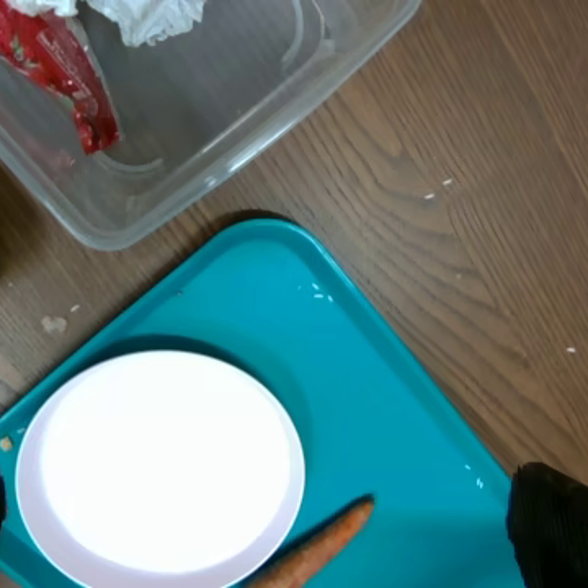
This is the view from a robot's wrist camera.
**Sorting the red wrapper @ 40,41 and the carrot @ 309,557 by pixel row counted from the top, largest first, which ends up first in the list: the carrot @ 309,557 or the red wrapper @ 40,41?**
The carrot.

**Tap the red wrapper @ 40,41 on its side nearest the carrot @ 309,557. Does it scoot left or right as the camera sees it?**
Left.

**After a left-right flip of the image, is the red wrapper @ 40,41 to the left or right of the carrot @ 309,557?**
Right.

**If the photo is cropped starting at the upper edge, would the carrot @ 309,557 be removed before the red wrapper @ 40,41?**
No.

